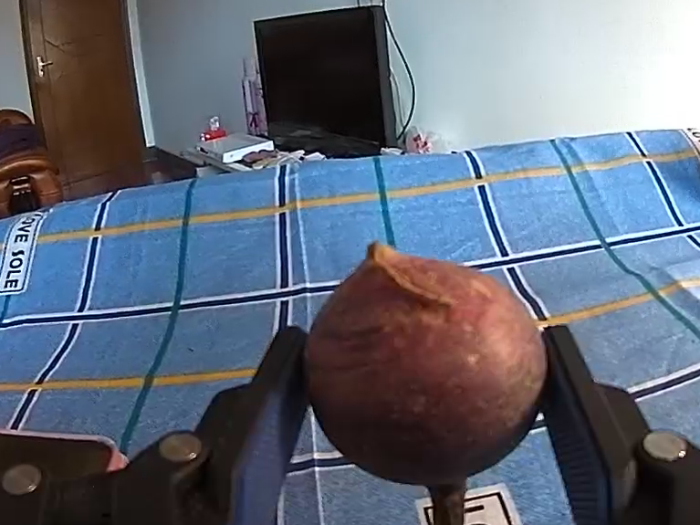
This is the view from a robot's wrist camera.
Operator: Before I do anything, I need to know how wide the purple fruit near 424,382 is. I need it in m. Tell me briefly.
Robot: Side to side, the width of the purple fruit near 424,382 is about 0.043 m.
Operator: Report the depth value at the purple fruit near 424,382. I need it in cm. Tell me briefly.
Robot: Seen from the camera, the purple fruit near 424,382 lies at a depth of 8.8 cm.
